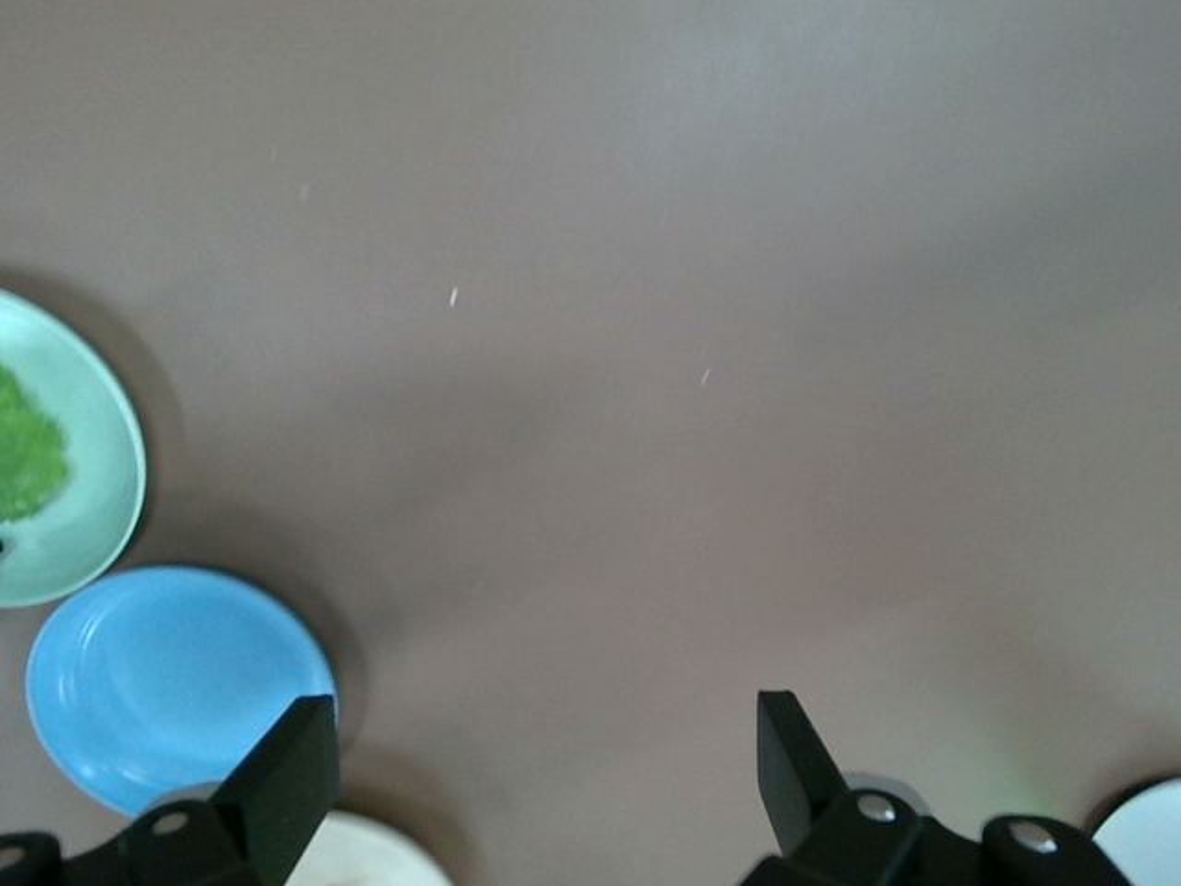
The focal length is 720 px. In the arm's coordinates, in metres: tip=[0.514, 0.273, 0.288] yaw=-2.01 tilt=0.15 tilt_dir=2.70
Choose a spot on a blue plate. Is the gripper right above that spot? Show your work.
Blue plate: at (161, 672)
Where the gripper would land: (573, 416)
Offset right in the picture ~ -0.282 m
Offset up in the picture ~ -0.172 m
Picture right, in the arm's axes = (cos(yaw), sin(yaw)) = (cos(-2.01), sin(-2.01)) = (-0.425, -0.905)
Picture up, in the arm's axes = (-sin(yaw), cos(yaw)) = (0.905, -0.425)
Move = offset right * picture right + offset up * picture up = -0.282 * (-0.425, -0.905) + (-0.172) * (0.905, -0.425) = (-0.036, 0.328) m
Goal = tip + move = (0.514, 0.273) + (-0.036, 0.328) = (0.478, 0.601) m
Length of the move = sqrt((-0.036)**2 + 0.328**2) = 0.330 m
Lined up (within 0.02 m)? 0.330 >= 0.02, so no
